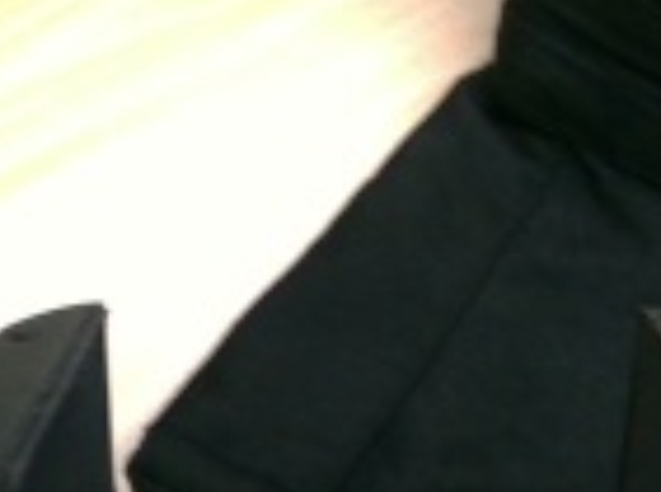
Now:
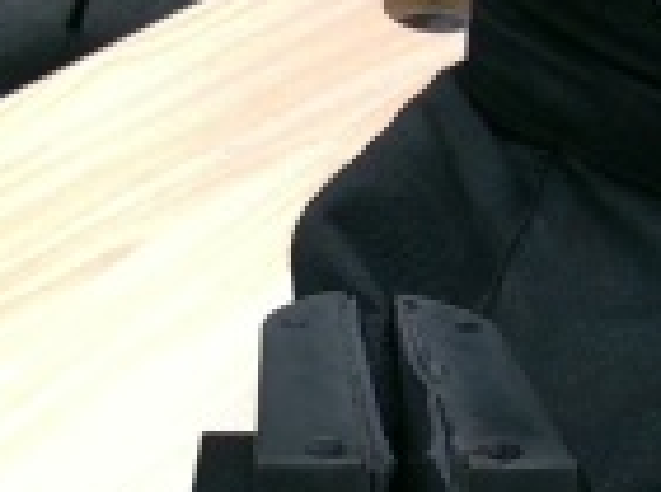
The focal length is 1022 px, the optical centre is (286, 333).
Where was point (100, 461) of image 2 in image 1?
[101, 69]
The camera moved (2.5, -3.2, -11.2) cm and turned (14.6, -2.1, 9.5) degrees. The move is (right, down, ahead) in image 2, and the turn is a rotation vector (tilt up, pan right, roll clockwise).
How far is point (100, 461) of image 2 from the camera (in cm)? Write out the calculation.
Same point in image 1: (101, 69)
Lens distortion: small
With the camera's turn undone = (101, 69) rotated by (-14.6, 2.1, -9.5) degrees = (126, 364)
Shift in y = 364 − 461 = -97 px
Pixels from centre = 364 − 333 = 31 px
Depth = (focal length × move down − pixels from centre × move ahead) ÷ shift = (1022 × (-3.2) − 31 × (-11.2)) ÷ (-97) = (-3270.4 − (-347.2)) ÷ (-97) = -2923.2 ÷ (-97) = 30.1 cm
